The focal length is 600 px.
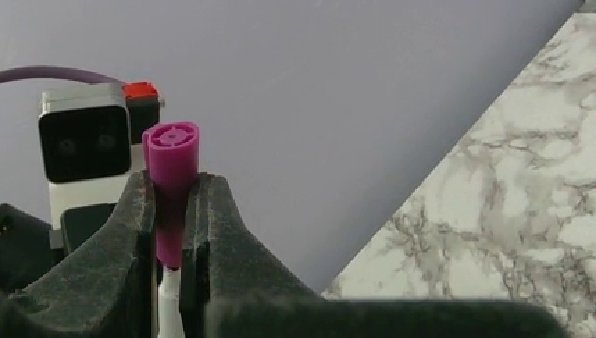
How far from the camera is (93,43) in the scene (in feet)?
2.35

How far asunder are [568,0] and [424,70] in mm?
223

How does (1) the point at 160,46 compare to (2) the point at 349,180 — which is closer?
(1) the point at 160,46

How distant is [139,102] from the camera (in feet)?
0.93

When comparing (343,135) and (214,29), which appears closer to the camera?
(214,29)

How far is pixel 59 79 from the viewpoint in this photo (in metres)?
0.71

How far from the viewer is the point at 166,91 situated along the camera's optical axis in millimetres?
754

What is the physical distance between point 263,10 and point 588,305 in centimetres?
47.2

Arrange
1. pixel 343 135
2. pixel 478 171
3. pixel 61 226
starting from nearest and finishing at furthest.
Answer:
1. pixel 61 226
2. pixel 478 171
3. pixel 343 135

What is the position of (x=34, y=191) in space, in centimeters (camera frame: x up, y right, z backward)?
(-3.0, -33.9, -74.0)

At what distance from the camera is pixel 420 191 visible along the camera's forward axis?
0.82m

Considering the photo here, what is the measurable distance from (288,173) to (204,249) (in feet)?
2.40

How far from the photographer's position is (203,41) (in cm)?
75.0

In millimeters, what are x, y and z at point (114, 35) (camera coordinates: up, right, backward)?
(166, -229, -719)

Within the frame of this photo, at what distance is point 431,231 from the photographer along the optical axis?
2.463 feet

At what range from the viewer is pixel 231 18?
29.58 inches

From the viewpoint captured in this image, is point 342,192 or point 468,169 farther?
point 342,192

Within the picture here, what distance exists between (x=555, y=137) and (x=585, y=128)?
1.35 inches

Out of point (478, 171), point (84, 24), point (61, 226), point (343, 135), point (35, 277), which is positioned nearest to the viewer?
point (61, 226)

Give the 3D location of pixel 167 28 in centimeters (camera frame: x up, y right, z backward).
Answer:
(17.6, -16.5, -73.4)

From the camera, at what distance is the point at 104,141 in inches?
10.93

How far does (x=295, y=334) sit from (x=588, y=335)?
0.55m

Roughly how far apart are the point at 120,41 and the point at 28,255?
0.46 metres
